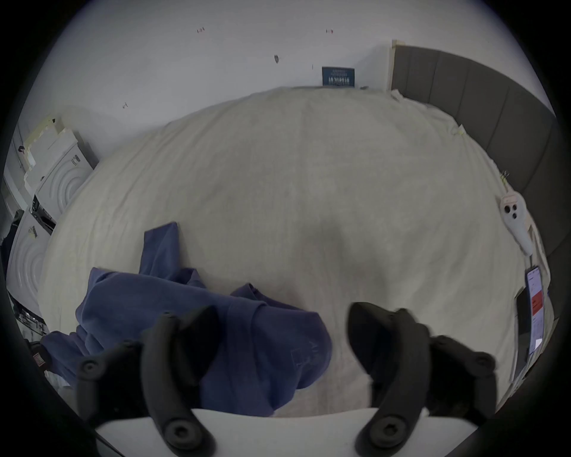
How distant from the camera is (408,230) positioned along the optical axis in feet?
0.51

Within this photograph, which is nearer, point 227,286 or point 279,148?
point 227,286

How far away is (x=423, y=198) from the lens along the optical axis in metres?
0.17

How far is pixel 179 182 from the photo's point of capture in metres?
0.25

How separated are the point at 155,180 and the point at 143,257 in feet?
0.63

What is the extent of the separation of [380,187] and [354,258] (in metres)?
0.11

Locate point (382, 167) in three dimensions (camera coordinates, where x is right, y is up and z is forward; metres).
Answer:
(0.141, 0.090, 0.210)

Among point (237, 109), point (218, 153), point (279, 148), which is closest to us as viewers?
point (279, 148)

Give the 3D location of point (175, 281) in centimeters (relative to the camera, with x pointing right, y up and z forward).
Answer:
(-9.5, -4.5, 12.1)

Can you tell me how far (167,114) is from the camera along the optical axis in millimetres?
688

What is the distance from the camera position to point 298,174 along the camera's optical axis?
21.9 centimetres

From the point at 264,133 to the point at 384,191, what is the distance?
0.818ft

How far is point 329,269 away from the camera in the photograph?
14.6 centimetres

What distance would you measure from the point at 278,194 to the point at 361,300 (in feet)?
0.48

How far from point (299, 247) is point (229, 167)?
17.8cm

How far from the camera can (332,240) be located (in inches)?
6.36

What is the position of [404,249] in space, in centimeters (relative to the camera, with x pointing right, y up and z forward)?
(12.1, -2.1, 14.4)

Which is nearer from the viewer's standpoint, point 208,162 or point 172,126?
point 208,162

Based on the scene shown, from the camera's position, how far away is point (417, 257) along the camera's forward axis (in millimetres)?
137

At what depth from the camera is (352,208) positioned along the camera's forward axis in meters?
0.18

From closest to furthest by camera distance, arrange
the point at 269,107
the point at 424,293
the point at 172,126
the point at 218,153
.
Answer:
1. the point at 424,293
2. the point at 218,153
3. the point at 269,107
4. the point at 172,126

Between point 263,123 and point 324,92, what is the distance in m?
0.39

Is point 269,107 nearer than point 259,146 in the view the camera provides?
No
